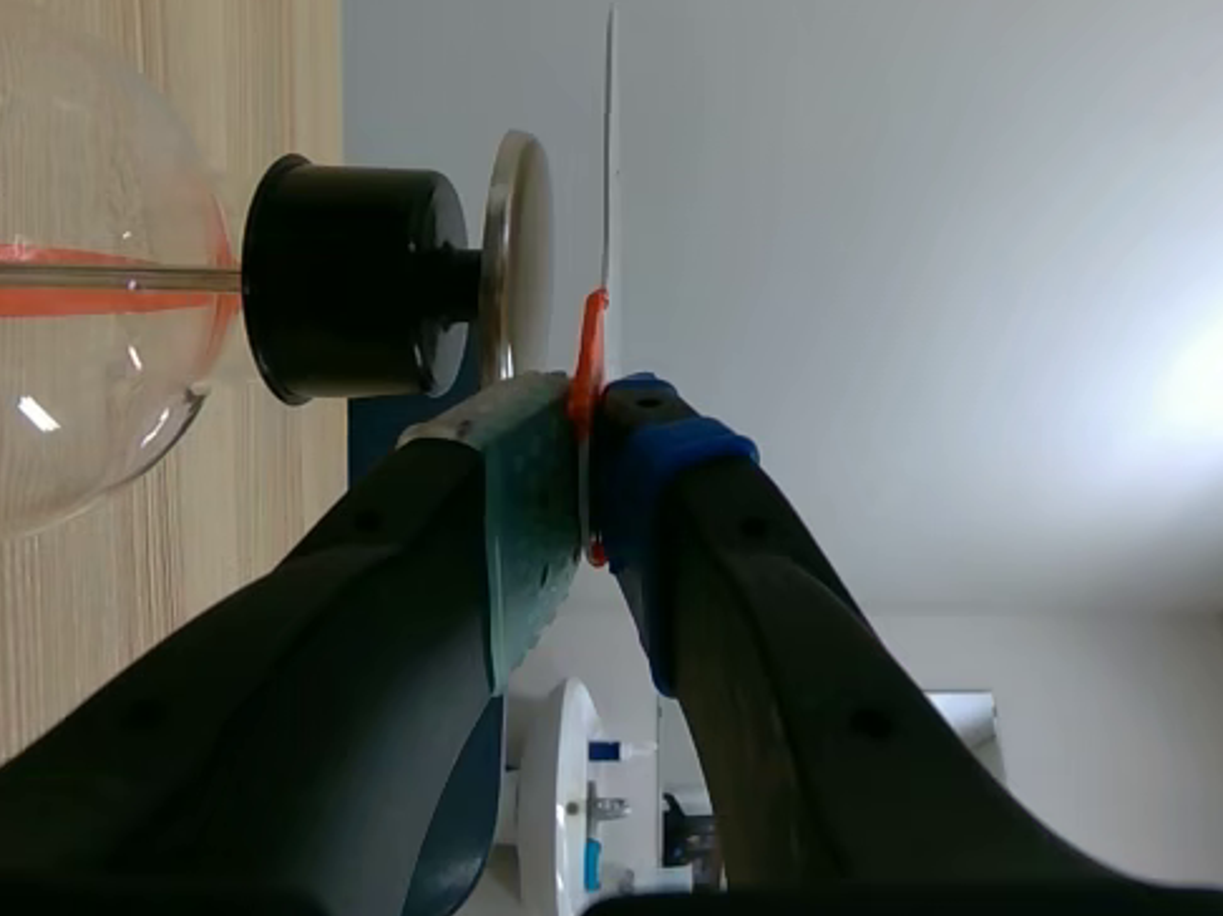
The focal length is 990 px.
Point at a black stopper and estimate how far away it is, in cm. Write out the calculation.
Location: (358, 262)
Endpoints: (361, 169), (361, 396)
Apparent size = 396 - 169 = 227 px
Physical size ~ 3.5 cm
Distance = focal length * physical size / apparent size = 990 * 3.5 / 227 = 15.3 cm
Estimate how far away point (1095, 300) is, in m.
1.61
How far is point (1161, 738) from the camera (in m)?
2.62
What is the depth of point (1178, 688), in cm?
268.1
